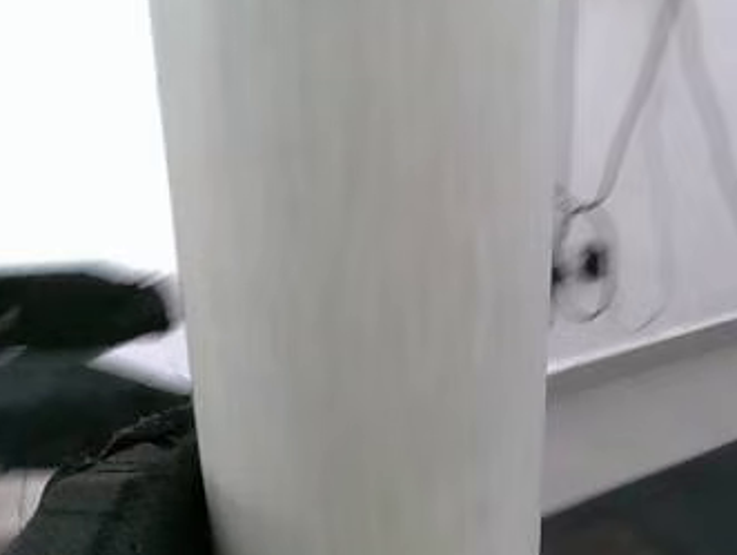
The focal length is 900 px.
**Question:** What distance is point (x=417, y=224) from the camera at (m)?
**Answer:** 0.069 meters

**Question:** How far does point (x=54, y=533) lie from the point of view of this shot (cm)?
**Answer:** 7.4 centimeters

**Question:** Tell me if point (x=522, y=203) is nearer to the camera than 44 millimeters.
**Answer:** no

